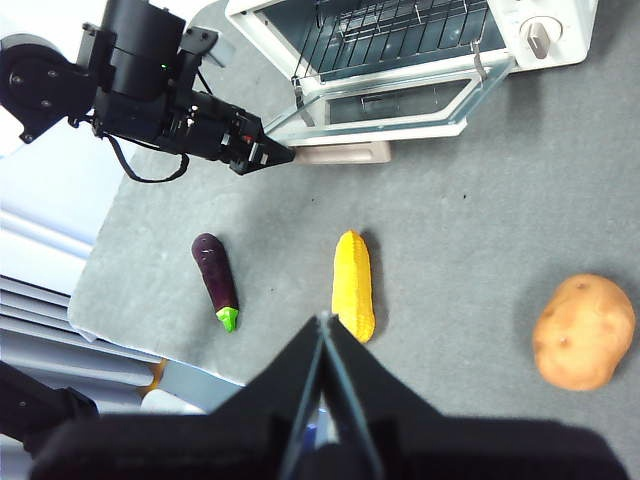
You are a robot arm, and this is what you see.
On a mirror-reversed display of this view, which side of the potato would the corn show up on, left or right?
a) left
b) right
b)
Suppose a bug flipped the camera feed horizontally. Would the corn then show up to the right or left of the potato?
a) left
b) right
b)
